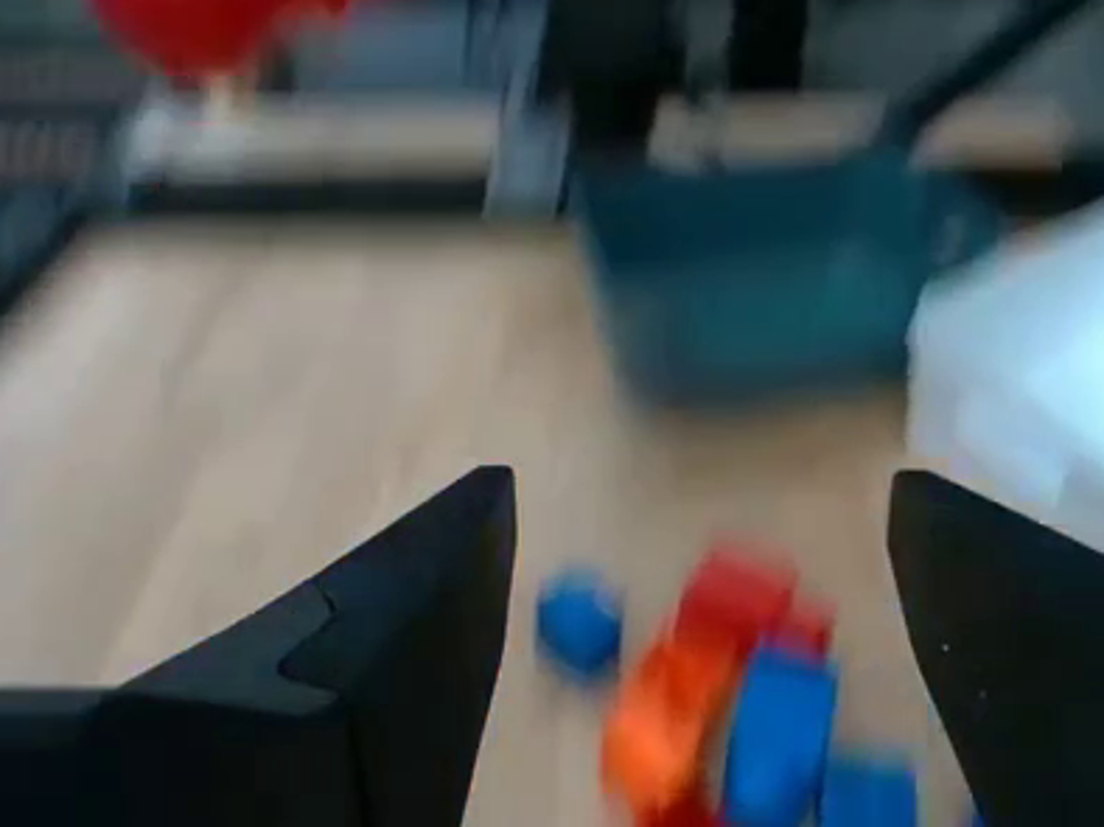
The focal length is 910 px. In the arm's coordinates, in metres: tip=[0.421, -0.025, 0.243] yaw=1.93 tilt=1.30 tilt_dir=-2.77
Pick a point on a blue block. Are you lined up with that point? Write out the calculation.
Blue block: at (872, 791)
Going straight down, the gripper lands: below the picture
Offset right in the picture: about 0.069 m
Offset up in the picture: about 0.084 m
Picture right, in the arm's axes = (cos(yaw), sin(yaw)) = (cos(1.93), sin(1.93)) = (-0.352, 0.936)
Picture up, in the arm's axes = (-sin(yaw), cos(yaw)) = (-0.936, -0.352)
Move = offset right * picture right + offset up * picture up = 0.069 * (-0.352, 0.936) + 0.084 * (-0.936, -0.352) = (-0.103, 0.035) m
Target = tip + move = (0.421, -0.025) + (-0.103, 0.035) = (0.318, 0.010) m
Length of the move = sqrt((-0.103)^2 + 0.035^2) = 0.109 m
Lined up (within 0.02 m)? 0.109 >= 0.02, so no
